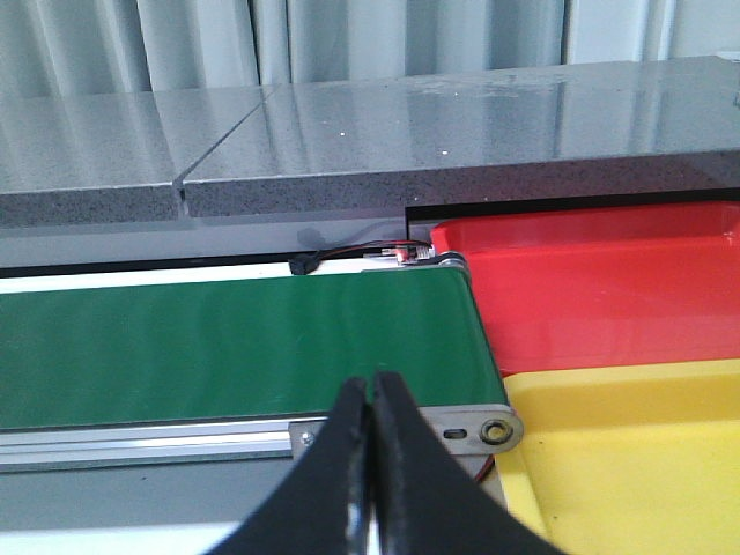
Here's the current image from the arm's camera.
Work out whether, in its camera frame, the gripper shifts up or down to point straight at the yellow tray @ (623, 461). down
Please find the distance between the red tray @ (600, 301) and the gripper's fingertips. 40.8 centimetres
Determine the axial distance between the fingertips and the yellow tray @ (623, 461). 15.9 centimetres
How far across, left or right, is the yellow tray @ (623, 461) from the jaws? 14.1 centimetres right
